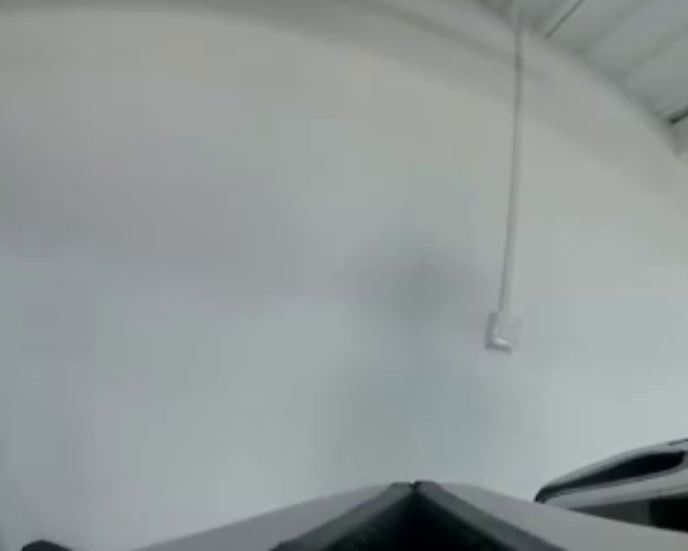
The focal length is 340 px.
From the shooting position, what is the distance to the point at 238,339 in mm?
749

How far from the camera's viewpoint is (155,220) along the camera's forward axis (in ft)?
2.600

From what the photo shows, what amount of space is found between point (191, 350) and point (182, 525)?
0.399 m

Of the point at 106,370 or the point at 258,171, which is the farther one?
the point at 258,171

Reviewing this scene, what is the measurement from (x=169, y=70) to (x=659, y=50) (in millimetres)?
1781

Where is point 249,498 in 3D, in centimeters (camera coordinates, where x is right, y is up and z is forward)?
(-22.9, -48.4, 66.0)

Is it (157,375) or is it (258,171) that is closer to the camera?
(157,375)

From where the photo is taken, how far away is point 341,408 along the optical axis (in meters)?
0.730

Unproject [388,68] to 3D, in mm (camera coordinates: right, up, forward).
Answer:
(113, 633, 965)

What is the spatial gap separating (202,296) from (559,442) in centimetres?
101.8

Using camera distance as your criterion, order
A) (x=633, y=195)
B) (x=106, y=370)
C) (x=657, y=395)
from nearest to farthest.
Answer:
(x=106, y=370)
(x=657, y=395)
(x=633, y=195)

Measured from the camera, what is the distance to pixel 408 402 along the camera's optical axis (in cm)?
74.6

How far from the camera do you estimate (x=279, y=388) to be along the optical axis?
73.1cm

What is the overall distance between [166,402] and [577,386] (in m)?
1.088

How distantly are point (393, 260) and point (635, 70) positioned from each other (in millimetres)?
1458

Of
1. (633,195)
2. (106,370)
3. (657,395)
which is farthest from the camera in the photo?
(633,195)

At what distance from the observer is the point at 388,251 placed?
32.81 inches

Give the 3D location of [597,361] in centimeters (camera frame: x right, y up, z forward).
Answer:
(77.7, -25.2, 83.5)

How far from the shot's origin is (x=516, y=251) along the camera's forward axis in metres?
0.876

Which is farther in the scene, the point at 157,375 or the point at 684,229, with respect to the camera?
the point at 684,229

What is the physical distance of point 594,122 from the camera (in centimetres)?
106.4

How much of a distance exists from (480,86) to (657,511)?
47.58 inches

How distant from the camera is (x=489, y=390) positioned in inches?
30.45
